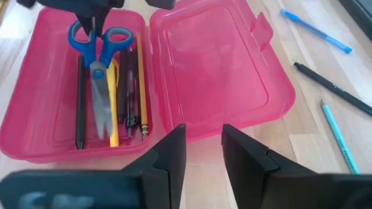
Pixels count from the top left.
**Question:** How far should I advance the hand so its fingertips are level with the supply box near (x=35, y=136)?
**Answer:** 8.4 cm

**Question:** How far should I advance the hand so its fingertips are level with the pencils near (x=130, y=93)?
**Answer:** 13.6 cm

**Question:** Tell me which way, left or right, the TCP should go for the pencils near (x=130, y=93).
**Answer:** left

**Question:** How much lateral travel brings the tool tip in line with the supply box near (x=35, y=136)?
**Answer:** left 17.7 cm

